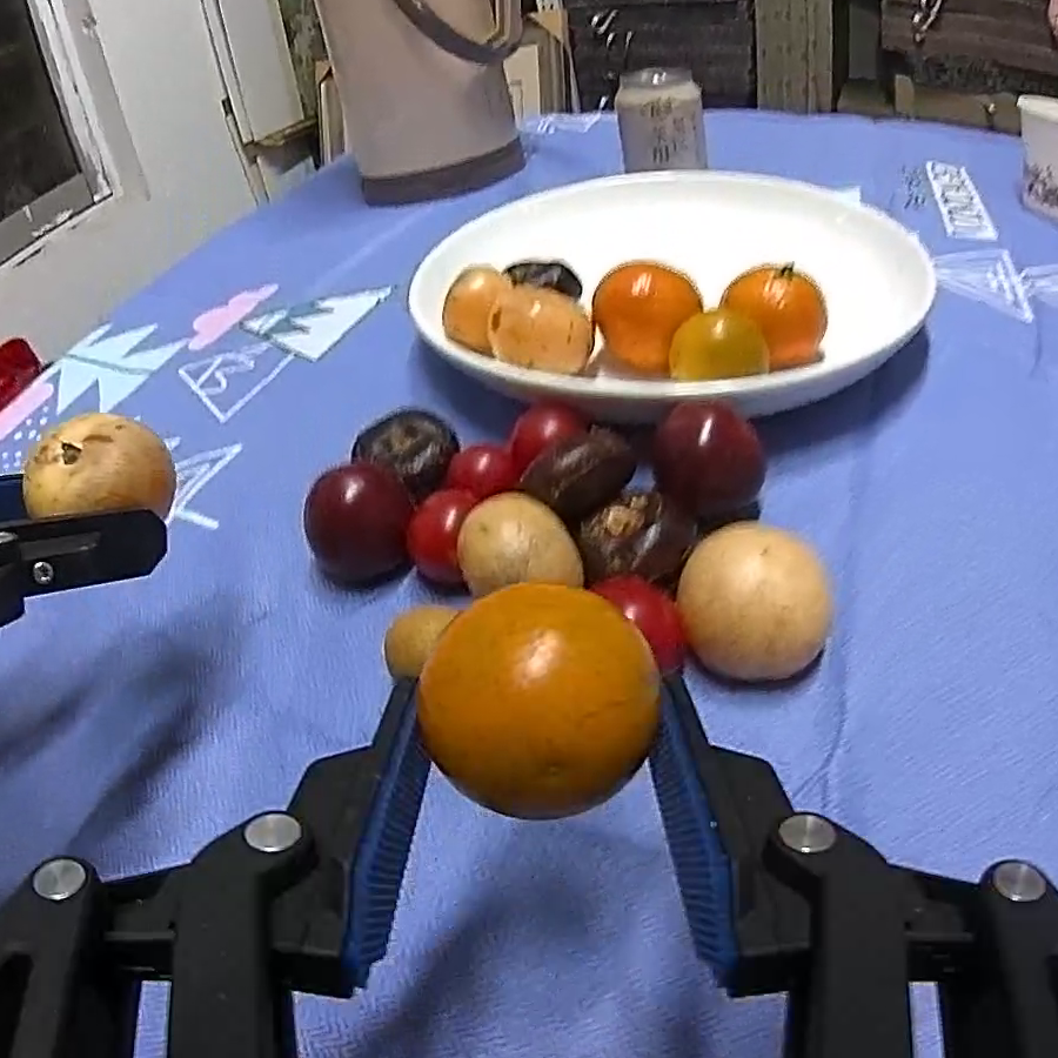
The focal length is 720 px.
true width of the round orange fruit near <540, 697>	3.8 centimetres.
the round orange fruit near <540, 697> depth (from camera)	10.0 centimetres.
depth reading for the tan fruit near <99, 466>	16.4 centimetres.
